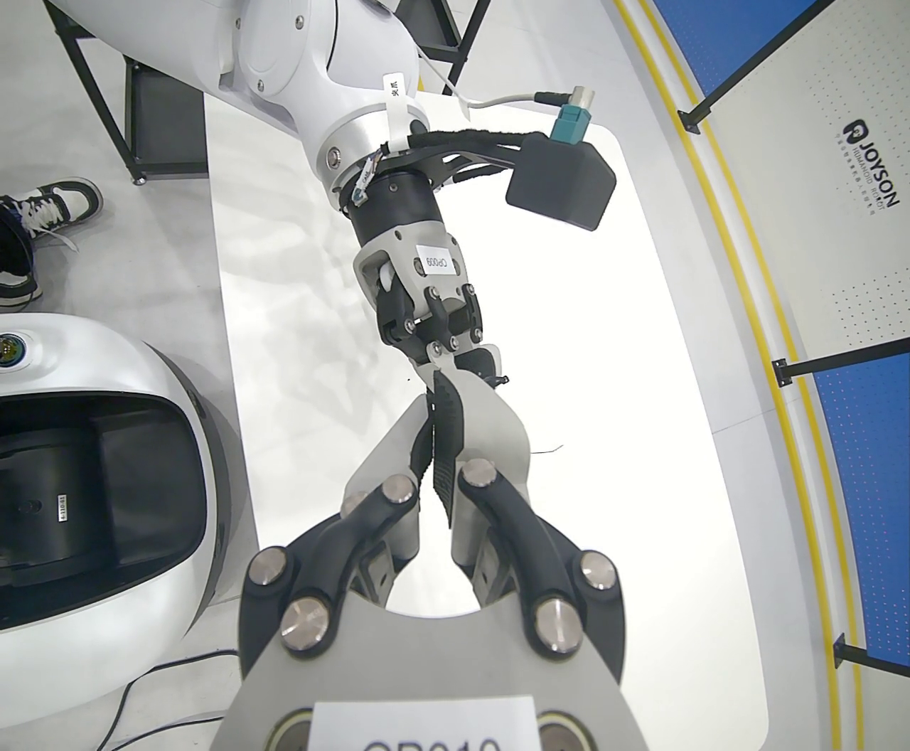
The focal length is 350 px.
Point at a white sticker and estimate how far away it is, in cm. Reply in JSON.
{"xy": [503, 723], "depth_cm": 4.7}
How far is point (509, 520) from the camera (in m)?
0.075
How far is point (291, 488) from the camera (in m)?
0.298
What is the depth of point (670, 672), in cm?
38.7
